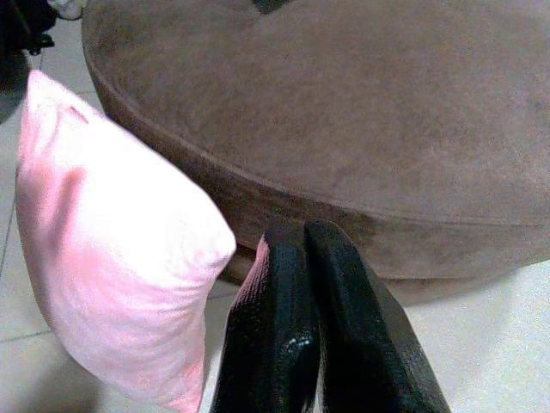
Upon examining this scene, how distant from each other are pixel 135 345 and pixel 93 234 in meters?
0.098

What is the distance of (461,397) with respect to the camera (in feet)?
1.695

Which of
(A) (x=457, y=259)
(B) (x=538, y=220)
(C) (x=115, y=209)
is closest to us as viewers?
(C) (x=115, y=209)

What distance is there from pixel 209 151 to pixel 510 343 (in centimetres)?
58.7

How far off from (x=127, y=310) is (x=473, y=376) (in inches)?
20.99

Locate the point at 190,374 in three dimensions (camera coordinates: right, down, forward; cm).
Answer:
(-9.6, 19.2, 39.0)

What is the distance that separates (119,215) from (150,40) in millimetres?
168

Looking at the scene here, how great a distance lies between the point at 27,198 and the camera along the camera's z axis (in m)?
0.298

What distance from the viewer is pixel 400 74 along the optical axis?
11.06 inches

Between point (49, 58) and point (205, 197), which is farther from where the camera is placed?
point (49, 58)

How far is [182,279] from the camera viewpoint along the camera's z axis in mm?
238

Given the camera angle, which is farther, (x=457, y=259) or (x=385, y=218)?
(x=457, y=259)

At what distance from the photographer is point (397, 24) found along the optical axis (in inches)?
12.18

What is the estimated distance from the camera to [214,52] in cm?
29.6

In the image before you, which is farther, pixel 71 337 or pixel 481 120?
pixel 71 337

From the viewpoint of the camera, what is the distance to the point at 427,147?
0.865 ft

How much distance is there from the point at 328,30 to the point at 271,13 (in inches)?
2.16

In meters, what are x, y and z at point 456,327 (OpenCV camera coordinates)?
(0.299, 0.205, 0.575)

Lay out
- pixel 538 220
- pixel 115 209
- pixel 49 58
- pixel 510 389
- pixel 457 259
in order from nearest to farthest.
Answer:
pixel 115 209 → pixel 538 220 → pixel 457 259 → pixel 510 389 → pixel 49 58

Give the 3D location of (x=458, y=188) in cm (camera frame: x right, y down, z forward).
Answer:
(13.9, -1.2, 26.5)

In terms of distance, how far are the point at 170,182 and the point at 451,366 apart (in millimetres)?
520

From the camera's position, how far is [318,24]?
11.95 inches

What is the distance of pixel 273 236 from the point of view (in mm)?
80
